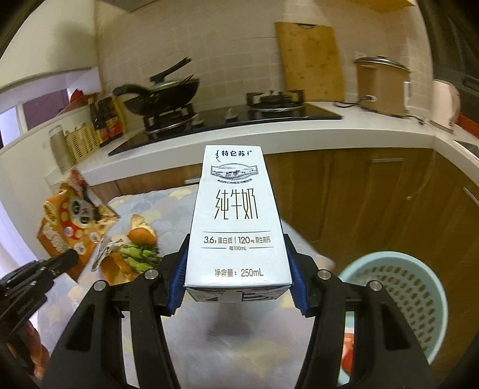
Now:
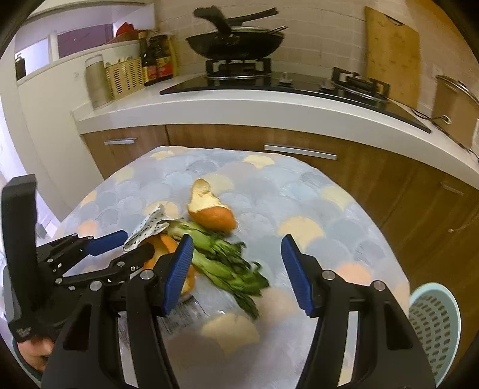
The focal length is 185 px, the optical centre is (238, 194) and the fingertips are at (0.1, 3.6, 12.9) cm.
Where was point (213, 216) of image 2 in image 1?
[136, 234]
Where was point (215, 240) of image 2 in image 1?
[143, 250]
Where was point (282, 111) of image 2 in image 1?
[195, 150]
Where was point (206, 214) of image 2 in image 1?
[132, 234]
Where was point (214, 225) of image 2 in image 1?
[140, 240]
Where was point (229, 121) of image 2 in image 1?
[156, 169]
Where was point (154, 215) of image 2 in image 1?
[106, 241]
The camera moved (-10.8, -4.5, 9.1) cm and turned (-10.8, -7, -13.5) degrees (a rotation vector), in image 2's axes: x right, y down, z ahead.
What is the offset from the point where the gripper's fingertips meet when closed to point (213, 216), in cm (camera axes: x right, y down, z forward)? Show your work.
Match in image 1: (136, 234)
Lens distortion: too large to triangulate
Estimated depth ≈ 19.0 cm
Right of the camera = (x − centre x) × depth / focal length = (213 − 238) × 19.0 / 185 = -2.6 cm
Down from the camera = (y − centre y) × depth / focal length = (216 − 194) × 19.0 / 185 = 2.3 cm
Offset = (right, down, depth) − fingertips = (-2.6, 2.3, 19.0) − (0.1, 3.6, 12.9) = (-2.7, -1.3, 6.1) cm
If I closed now, would that point be between the fingertips? no
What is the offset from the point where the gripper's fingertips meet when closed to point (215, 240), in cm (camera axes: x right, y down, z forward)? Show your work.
Match in image 1: (143, 250)
Lens distortion: too large to triangulate
Estimated depth ≈ 19.8 cm
Right of the camera ≈ -2.5 cm
Down from the camera ≈ 5.1 cm
Offset = (right, down, depth) − fingertips = (-2.5, 5.1, 19.8) − (0.1, 3.6, 12.9) = (-2.6, 1.5, 6.9) cm
If I closed now, would that point be between the fingertips? no
